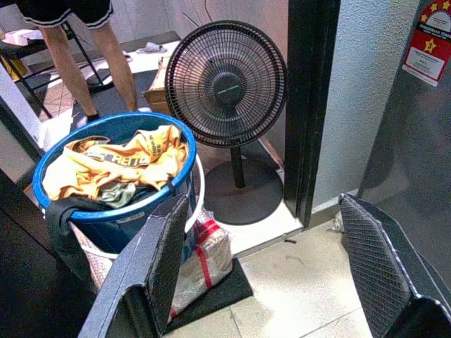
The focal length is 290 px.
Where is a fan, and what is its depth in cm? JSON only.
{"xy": [226, 86], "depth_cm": 75.1}
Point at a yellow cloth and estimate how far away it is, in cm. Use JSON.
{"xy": [152, 158], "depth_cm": 55.5}
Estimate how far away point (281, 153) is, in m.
1.11
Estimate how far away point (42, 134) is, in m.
1.37
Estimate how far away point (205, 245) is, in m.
0.72
